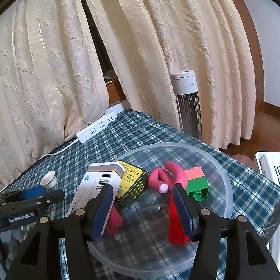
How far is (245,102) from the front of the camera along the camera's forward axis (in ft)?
2.895

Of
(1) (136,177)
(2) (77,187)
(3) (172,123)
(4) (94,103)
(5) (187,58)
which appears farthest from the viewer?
(5) (187,58)

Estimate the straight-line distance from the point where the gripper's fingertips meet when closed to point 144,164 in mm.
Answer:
143

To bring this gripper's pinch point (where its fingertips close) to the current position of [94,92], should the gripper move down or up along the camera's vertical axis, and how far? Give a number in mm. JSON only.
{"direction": "up", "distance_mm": 220}

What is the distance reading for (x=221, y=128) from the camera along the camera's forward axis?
94.5cm

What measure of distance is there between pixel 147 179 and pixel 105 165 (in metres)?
0.071

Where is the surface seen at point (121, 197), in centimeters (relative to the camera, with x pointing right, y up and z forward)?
(-2.6, -8.2, 17.6)

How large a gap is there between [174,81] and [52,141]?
582 mm

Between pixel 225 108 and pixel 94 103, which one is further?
pixel 225 108

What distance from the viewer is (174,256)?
108mm

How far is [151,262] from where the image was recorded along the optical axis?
10.9cm

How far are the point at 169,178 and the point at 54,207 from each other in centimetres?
26.8

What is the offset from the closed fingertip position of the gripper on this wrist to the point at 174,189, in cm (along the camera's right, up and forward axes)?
(2.5, 0.6, -2.1)

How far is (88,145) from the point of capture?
17.73 inches

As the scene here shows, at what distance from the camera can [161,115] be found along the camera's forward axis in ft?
1.950

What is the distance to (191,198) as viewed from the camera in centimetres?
8.5

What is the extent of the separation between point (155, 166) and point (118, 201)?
0.108 m

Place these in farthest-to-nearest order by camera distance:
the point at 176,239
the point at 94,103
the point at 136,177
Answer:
the point at 94,103 → the point at 136,177 → the point at 176,239

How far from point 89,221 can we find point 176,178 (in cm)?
12.8

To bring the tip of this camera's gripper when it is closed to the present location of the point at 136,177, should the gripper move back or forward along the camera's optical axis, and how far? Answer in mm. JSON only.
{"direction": "forward", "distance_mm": 73}

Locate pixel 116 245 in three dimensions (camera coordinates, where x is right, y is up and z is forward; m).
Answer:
(-0.035, -0.147, 0.140)

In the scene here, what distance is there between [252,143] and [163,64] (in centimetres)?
131.0

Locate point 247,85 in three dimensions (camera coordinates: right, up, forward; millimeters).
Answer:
(908, 500, 797)

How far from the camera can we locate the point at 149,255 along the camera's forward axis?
0.386 ft

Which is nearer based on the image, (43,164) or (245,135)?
(43,164)

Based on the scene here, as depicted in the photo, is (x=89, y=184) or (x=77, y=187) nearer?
(x=89, y=184)

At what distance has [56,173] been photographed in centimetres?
36.5
